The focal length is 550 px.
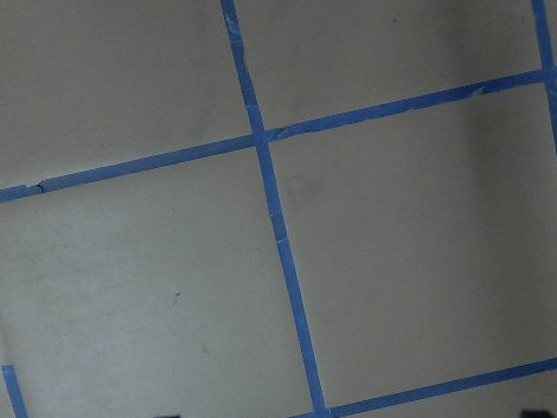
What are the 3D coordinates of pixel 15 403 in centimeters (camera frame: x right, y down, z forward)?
(-22.0, 16.3, 46.7)

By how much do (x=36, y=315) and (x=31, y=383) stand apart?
5.8 centimetres

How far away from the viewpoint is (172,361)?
1.514ft

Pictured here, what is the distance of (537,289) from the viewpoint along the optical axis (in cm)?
45.0

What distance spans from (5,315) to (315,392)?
264 mm

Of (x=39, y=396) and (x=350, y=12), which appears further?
(x=39, y=396)

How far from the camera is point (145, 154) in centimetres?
44.7

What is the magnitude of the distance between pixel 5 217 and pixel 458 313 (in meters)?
0.38

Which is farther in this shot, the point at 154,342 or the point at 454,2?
the point at 154,342

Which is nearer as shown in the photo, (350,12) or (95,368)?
(350,12)

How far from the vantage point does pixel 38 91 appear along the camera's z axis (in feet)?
1.46

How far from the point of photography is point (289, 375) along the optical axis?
461 mm

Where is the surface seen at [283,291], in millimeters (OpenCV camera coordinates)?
(4, 69, 455)

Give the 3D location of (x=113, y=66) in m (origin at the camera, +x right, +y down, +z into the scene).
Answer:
(-0.129, -0.111, 0.441)

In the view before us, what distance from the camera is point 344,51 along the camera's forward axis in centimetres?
43.6

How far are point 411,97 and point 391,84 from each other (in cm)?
1.9

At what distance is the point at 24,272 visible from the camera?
45.7cm

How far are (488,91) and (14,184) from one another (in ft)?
1.26

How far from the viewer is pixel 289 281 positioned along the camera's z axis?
0.45 meters

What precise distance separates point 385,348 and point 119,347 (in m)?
0.22

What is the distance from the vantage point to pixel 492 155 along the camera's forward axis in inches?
17.36
